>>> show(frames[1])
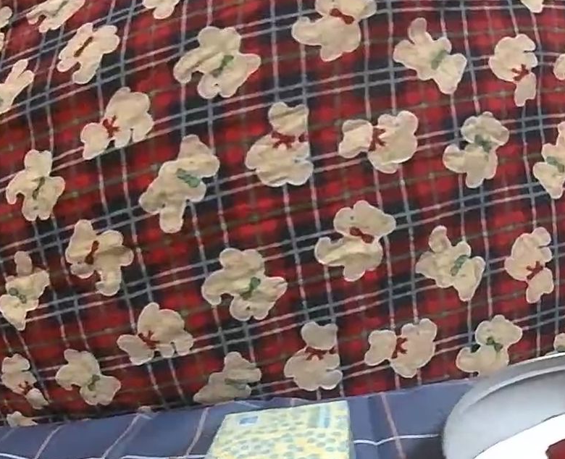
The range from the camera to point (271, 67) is 0.382 metres.
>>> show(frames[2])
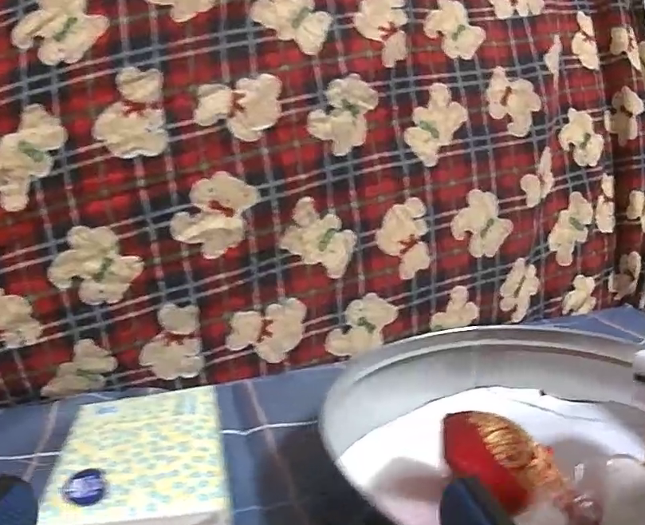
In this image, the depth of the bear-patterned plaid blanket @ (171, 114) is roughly 0.370 metres.
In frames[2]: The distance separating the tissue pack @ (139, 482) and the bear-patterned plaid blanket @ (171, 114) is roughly 0.286 metres.
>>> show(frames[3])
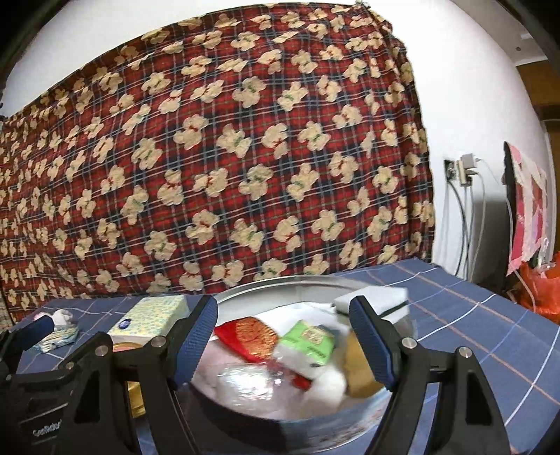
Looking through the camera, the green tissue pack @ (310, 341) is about 0.190 metres away.
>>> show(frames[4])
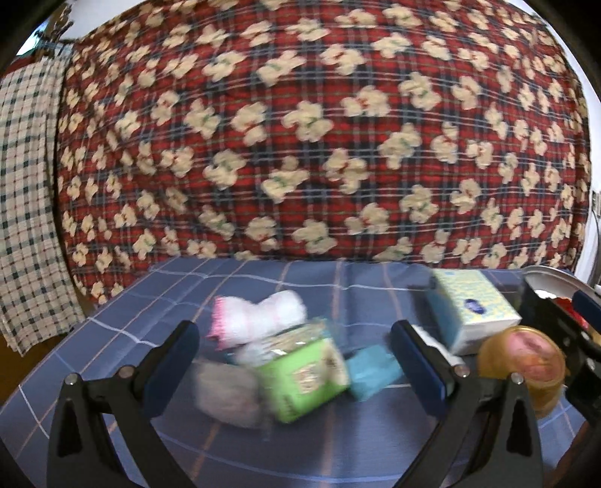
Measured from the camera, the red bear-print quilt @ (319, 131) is 0.319 metres away.
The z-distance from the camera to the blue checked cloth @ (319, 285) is 0.351 metres.
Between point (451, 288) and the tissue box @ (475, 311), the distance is 0.053 metres.
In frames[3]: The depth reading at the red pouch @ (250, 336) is 0.202 metres.
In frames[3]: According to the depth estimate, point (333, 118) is 0.443 metres from the camera.
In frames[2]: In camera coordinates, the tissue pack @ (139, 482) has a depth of 0.194 metres.
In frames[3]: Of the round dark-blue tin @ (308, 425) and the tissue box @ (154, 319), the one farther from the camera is the tissue box.
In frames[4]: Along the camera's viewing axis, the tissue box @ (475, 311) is 0.182 metres out.
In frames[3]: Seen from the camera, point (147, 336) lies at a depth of 0.210 metres.
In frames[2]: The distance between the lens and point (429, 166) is 0.476 metres.
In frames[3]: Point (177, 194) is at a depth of 0.404 metres.
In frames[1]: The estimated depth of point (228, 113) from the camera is 0.386 metres.
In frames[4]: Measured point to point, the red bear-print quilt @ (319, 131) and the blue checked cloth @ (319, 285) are 0.241 metres apart.
